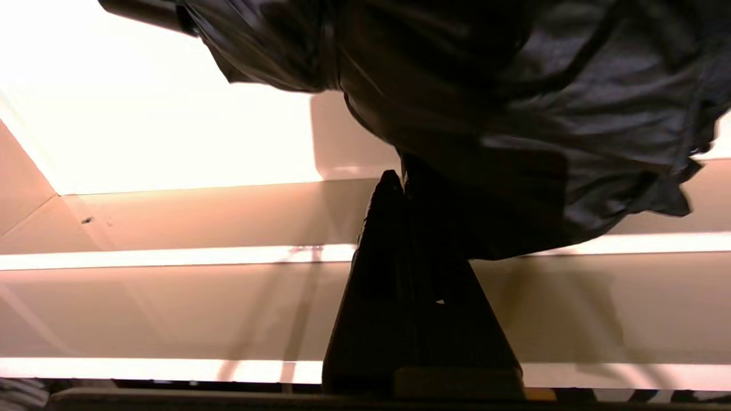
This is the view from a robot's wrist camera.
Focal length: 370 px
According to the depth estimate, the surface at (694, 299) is 0.160 meters from the camera.
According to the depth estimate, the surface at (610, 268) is 0.175 meters from the camera.
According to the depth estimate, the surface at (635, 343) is 0.148 meters from the camera.
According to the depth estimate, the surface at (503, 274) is 0.181 meters from the camera.
